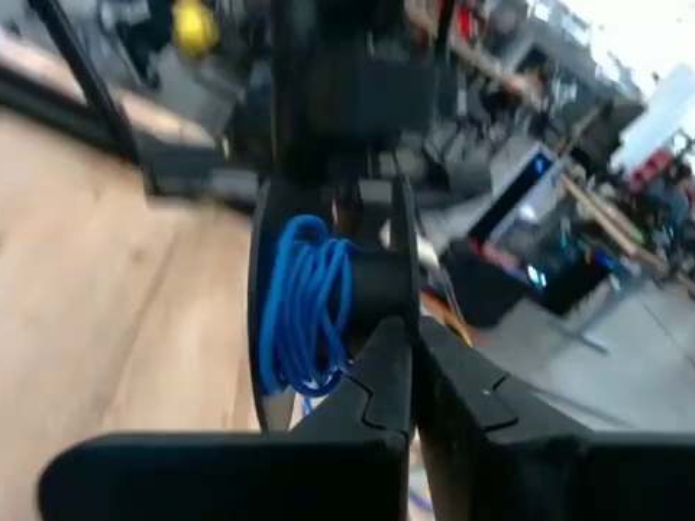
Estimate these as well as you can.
The distance between the lens and the spot at pixel (478,65) is 4198 millimetres.
The real-world distance between the spot at pixel (47,436) and the spot at pixel (232,167) is approximately 237 millimetres.
From where the picture was taken, the spot at pixel (47,436) is about 314 millimetres away.
